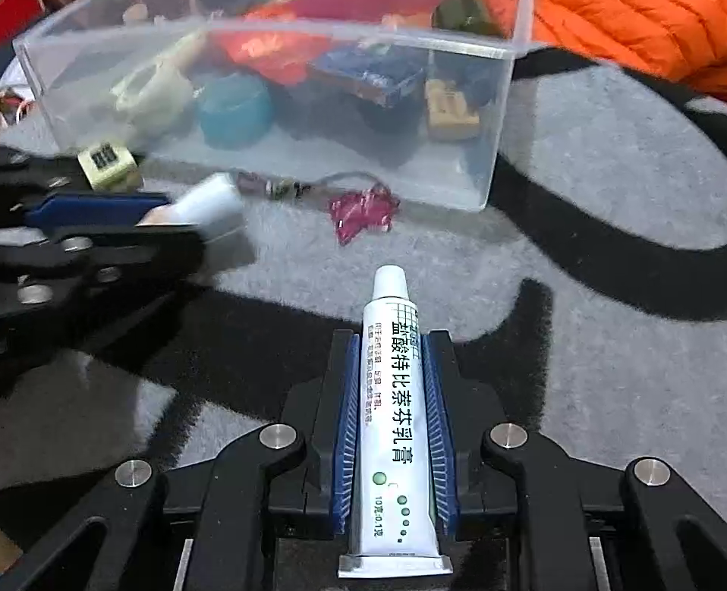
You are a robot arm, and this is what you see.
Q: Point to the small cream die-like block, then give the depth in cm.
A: (105, 166), 19.5 centimetres
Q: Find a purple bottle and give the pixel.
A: Not found
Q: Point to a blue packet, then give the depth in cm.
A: (371, 77), 14.4 centimetres
